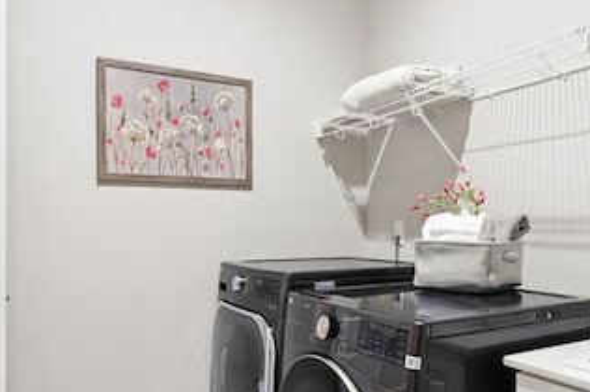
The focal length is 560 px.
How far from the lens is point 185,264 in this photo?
2.49 meters

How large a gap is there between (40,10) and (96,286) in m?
1.05

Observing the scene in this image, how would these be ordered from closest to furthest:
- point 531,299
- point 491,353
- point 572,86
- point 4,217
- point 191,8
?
1. point 491,353
2. point 531,299
3. point 572,86
4. point 4,217
5. point 191,8

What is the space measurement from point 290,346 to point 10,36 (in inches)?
61.4

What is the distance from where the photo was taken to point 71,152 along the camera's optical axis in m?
2.34

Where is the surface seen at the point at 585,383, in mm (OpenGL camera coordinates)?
(522, -335, -912)

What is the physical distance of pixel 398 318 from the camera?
1.19 meters

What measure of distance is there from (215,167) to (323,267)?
0.76m

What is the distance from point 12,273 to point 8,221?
192 mm

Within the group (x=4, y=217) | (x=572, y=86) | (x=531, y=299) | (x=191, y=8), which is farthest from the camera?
(x=191, y=8)

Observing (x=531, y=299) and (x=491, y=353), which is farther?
(x=531, y=299)

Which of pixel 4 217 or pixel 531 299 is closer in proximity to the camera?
pixel 531 299

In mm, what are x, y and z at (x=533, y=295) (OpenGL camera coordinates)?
(717, -298, -1582)

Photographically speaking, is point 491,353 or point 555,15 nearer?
point 491,353

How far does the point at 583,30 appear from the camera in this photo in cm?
142

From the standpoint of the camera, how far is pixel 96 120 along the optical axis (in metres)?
2.39

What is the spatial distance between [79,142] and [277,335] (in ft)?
3.75

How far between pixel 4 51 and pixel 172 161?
0.68 m

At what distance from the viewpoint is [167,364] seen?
7.93 feet

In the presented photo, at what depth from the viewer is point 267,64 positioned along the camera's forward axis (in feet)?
8.99

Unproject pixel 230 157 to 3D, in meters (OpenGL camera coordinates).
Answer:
(-0.27, 0.16, -2.61)

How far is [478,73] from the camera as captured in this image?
82.5 inches

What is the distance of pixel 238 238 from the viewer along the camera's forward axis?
260cm
